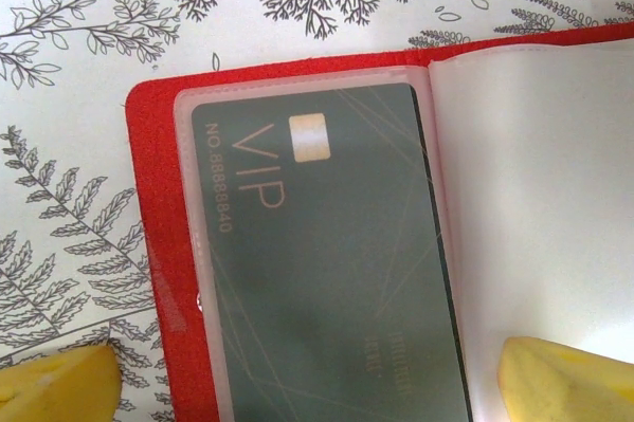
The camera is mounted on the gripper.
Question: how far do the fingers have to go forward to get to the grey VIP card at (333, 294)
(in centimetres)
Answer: 0.7

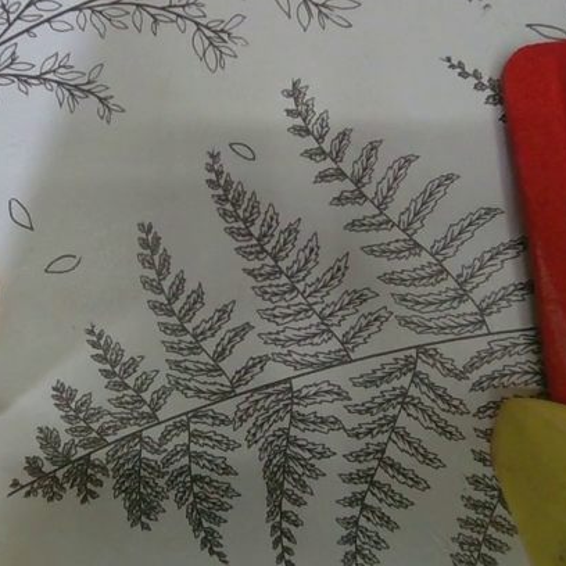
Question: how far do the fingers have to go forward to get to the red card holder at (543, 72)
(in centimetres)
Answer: 2.6

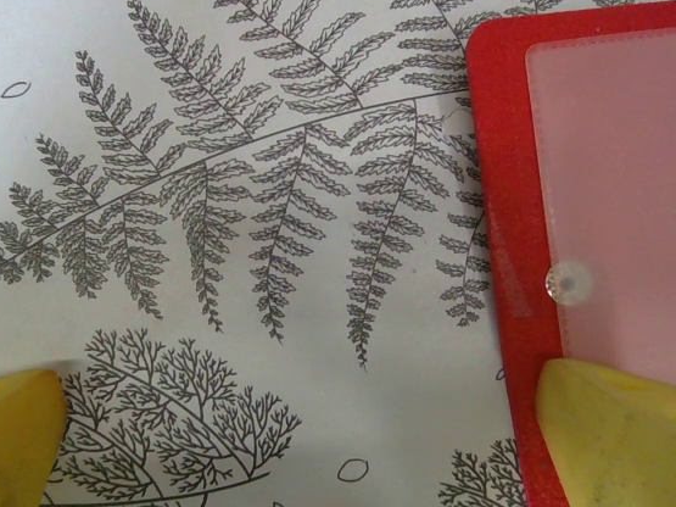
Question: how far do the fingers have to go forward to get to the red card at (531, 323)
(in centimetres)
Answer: 0.6

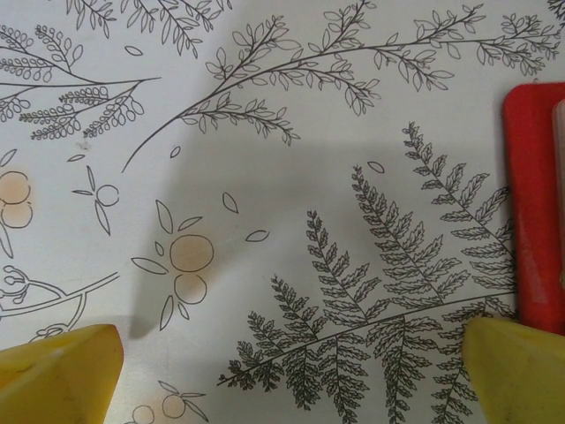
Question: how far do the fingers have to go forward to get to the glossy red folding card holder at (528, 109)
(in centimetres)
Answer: 2.7

